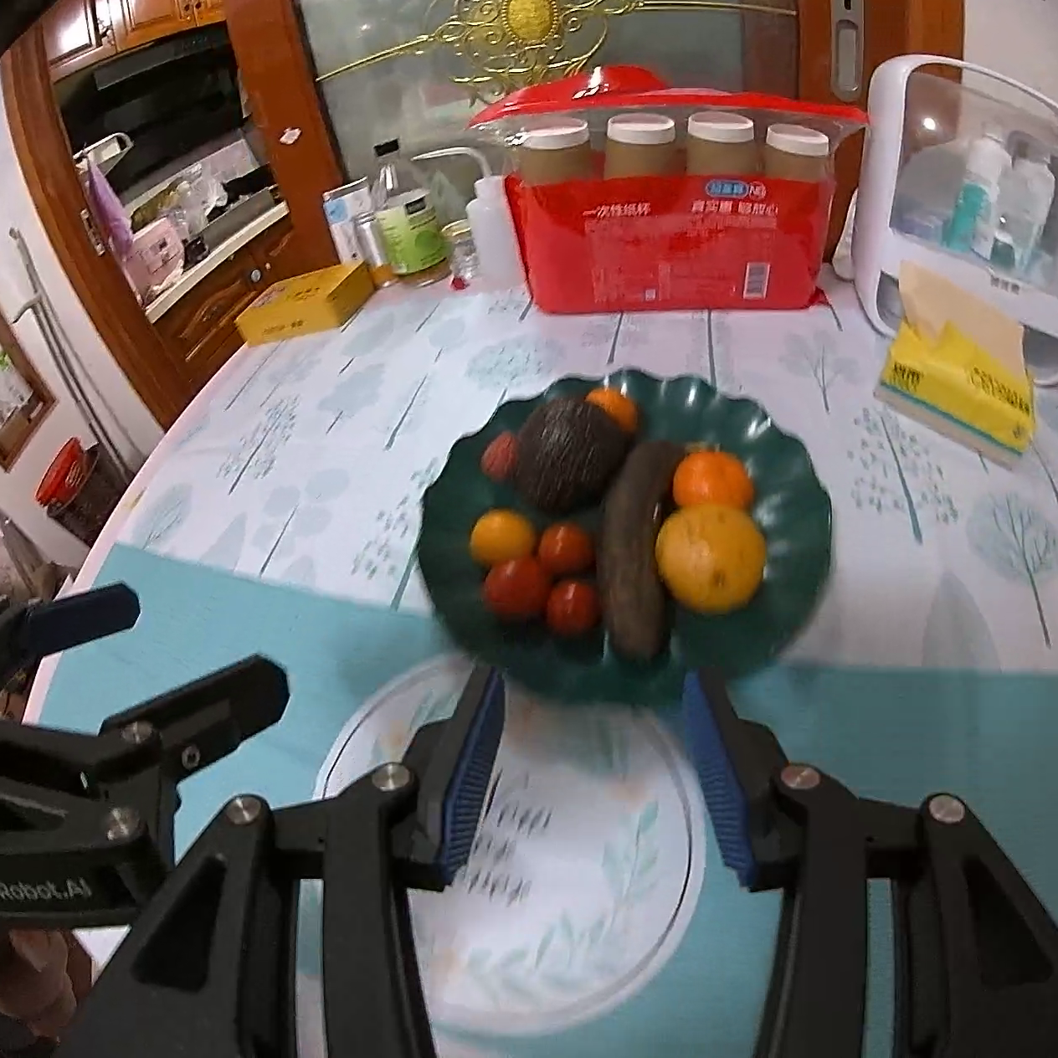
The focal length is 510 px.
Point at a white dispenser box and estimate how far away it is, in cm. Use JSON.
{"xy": [932, 213], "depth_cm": 34.2}
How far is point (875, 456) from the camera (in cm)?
31.9
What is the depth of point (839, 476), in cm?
31.2
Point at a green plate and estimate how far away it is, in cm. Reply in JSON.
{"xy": [793, 511], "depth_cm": 27.8}
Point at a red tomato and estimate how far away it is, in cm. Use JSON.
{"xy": [518, 583], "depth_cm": 25.6}
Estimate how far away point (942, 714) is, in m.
0.215
